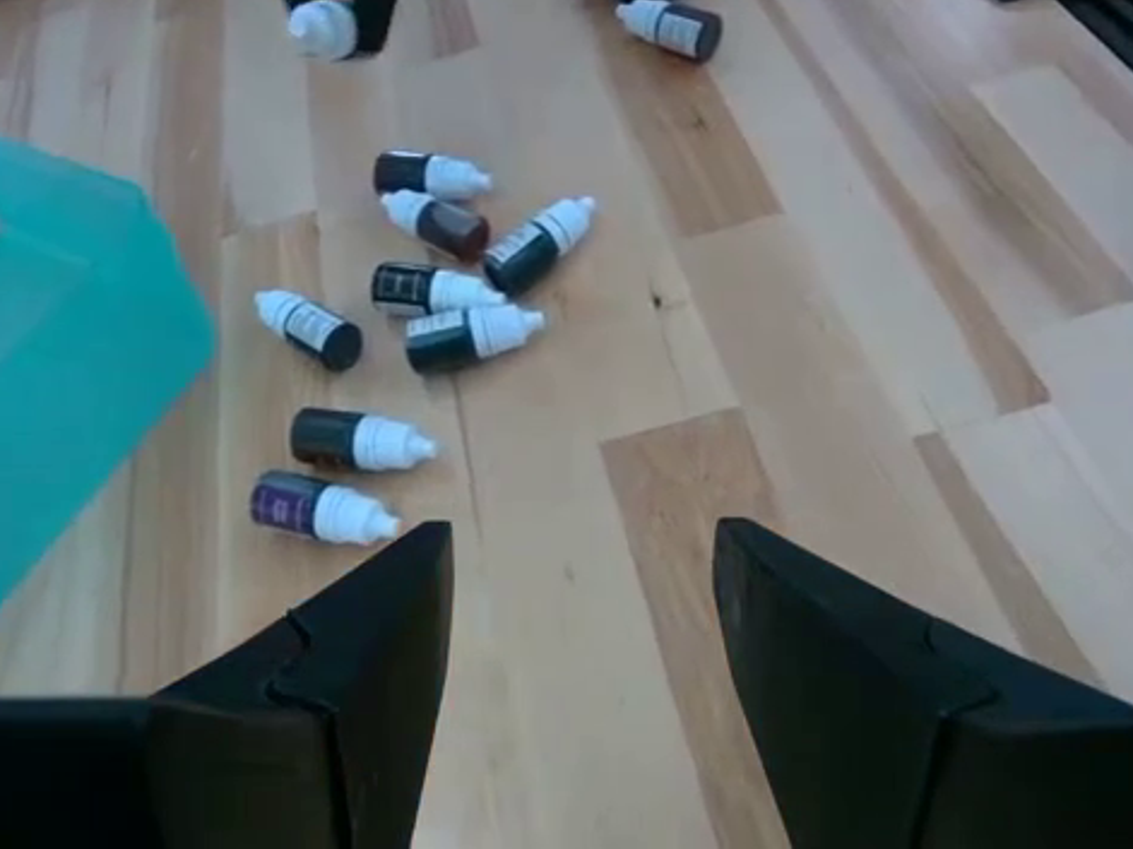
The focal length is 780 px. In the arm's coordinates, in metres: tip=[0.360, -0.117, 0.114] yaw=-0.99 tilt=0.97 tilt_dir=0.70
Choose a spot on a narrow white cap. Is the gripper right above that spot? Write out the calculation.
Narrow white cap: pixel (323, 22)
Spot straight below the gripper: (631, 750)
Gap right in the picture ≈ -0.077 m
Gap up in the picture ≈ 0.201 m
Picture right, in the arm's axes = (cos(yaw), sin(yaw)) = (cos(-0.99), sin(-0.99)) = (0.549, -0.836)
Picture up, in the arm's axes = (-sin(yaw), cos(yaw)) = (0.836, 0.549)
Move = gap right · picture right + gap up · picture up = -0.077 · (0.549, -0.836) + 0.201 · (0.836, 0.549) = (0.126, 0.175) m
Goal = tip + move = (0.360, -0.117) + (0.126, 0.175) = (0.486, 0.058) m
Length of the move = √(0.126² + 0.175²) = 0.216 m
Lined up (within 0.02 m)? 0.216 ≥ 0.02, so no
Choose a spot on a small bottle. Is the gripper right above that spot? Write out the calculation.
Small bottle: pixel (297, 318)
Spot straight below the gripper: (631, 750)
Gap right in the picture ≈ -0.106 m
Gap up in the picture ≈ 0.144 m
Picture right, in the arm's axes = (cos(yaw), sin(yaw)) = (cos(-0.99), sin(-0.99)) = (0.549, -0.836)
Picture up, in the arm's axes = (-sin(yaw), cos(yaw)) = (0.836, 0.549)
Move = gap right · picture right + gap up · picture up = -0.106 · (0.549, -0.836) + 0.144 · (0.836, 0.549) = (0.062, 0.168) m
Goal = tip + move = (0.360, -0.117) + (0.062, 0.168) = (0.422, 0.051) m
Length of the move = √(0.062² + 0.168²) = 0.179 m
Lined up (within 0.02 m)? 0.179 ≥ 0.02, so no
